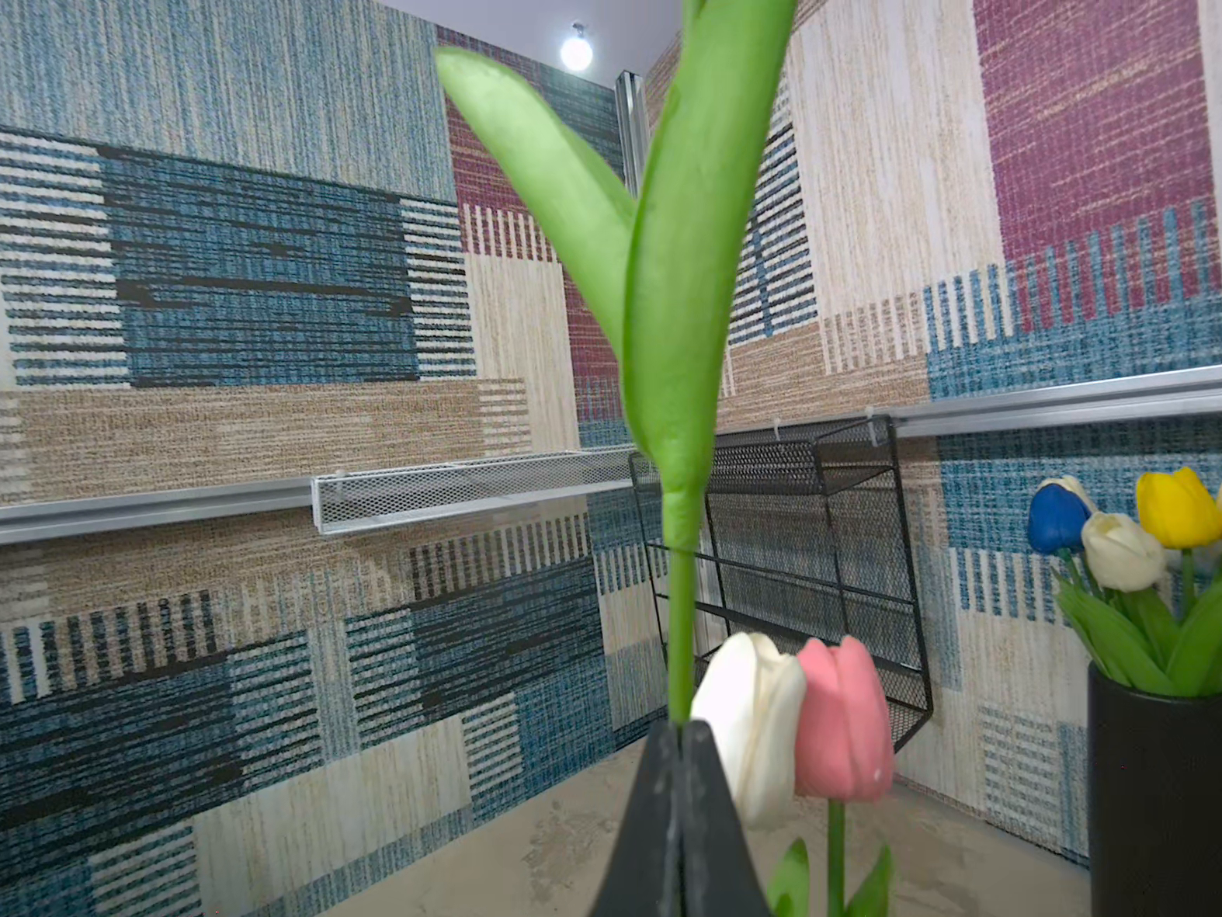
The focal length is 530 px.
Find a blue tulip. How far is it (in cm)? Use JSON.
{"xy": [1056, 512], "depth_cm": 33.1}
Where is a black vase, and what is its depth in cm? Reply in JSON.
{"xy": [1185, 865], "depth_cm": 29.9}
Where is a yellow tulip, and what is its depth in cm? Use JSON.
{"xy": [1175, 506], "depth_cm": 29.7}
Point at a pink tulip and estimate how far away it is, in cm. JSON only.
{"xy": [844, 739], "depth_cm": 15.2}
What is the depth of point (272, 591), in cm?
55.9
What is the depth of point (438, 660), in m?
0.654
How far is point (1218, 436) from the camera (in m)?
0.383
